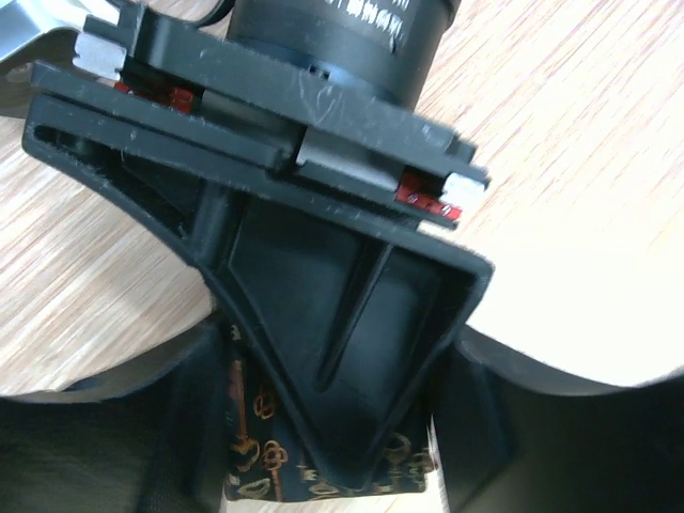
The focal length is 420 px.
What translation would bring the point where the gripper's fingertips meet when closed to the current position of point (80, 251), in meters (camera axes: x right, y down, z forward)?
(-0.103, -0.021, 0.019)

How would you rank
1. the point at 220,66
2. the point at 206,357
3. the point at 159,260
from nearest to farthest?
the point at 220,66, the point at 206,357, the point at 159,260

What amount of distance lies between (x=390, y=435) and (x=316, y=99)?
0.089 m

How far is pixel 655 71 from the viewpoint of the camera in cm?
21.8

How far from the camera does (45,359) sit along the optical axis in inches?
6.35

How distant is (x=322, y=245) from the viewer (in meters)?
0.101

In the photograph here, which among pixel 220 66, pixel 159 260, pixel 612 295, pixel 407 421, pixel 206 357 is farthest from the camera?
pixel 612 295

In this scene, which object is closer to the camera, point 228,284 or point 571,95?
point 228,284

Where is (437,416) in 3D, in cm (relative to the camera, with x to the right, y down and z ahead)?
(2.8, 4.6, 12.3)

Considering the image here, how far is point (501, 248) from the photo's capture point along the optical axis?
7.62 inches

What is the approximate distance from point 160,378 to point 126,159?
0.048 m

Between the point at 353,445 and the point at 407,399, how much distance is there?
0.022m

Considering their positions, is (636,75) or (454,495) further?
(636,75)

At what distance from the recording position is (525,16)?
211 millimetres

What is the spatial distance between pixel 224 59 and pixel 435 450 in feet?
0.397

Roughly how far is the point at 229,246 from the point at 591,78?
21.0 cm

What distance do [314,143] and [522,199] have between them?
14.2 centimetres

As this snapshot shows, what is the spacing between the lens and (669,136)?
21.4 centimetres

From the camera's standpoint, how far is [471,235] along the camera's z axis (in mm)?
192

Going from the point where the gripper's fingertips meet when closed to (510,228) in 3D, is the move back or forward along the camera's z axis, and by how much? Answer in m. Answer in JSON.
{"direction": "forward", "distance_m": 0.046}

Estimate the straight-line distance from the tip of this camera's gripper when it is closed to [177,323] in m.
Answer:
0.067

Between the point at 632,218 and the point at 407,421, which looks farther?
the point at 632,218

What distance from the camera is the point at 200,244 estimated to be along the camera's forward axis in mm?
94

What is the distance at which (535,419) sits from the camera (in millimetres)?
63

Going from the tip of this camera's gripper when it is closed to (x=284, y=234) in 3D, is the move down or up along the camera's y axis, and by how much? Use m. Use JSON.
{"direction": "up", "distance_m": 0.024}

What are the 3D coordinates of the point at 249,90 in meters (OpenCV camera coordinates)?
(-0.018, -0.033, 0.081)

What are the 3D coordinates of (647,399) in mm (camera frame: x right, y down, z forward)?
(30, 14, 42)
